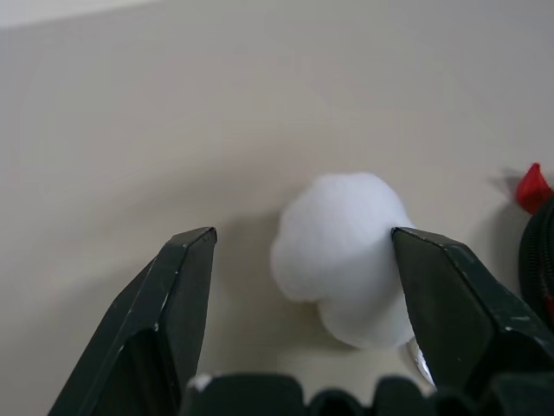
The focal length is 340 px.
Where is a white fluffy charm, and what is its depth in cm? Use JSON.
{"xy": [333, 260], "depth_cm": 9.6}
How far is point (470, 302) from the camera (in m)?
0.064
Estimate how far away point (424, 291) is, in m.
0.080
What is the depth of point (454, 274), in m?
0.070
